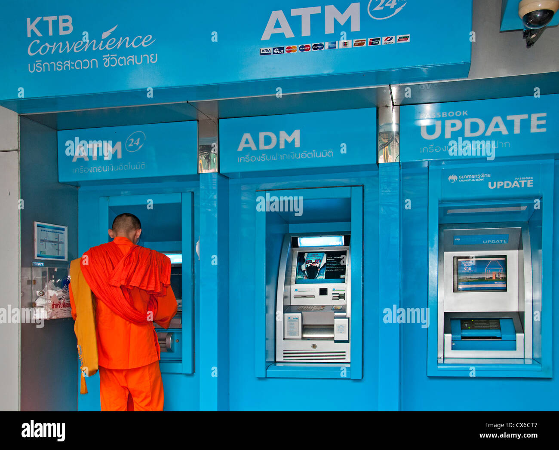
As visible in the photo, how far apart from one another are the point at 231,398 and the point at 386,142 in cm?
238

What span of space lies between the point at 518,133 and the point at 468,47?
3.37 feet

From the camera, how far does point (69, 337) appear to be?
4047 mm

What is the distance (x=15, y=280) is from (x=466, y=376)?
11.1ft

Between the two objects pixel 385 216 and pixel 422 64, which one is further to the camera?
pixel 385 216

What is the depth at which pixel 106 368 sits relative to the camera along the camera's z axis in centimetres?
363

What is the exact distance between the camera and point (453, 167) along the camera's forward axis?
3.74 metres

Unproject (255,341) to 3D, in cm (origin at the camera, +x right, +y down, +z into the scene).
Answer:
(-19, 94, 397)

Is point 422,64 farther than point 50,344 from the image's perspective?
No

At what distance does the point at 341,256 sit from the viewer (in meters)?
4.09

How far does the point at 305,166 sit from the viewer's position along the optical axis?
3.70m

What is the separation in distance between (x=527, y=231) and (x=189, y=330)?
280 centimetres

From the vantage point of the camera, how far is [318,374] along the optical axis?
150 inches

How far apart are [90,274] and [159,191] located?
3.32 feet

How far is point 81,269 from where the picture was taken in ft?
11.7

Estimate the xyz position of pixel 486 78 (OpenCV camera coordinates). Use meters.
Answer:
(1.29, -0.92, 3.07)

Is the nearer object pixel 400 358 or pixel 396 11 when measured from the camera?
pixel 396 11

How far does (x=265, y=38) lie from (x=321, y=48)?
34 centimetres

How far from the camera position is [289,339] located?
400 centimetres

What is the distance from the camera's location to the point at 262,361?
12.9 ft

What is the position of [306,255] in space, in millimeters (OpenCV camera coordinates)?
(230, 264, 4199)
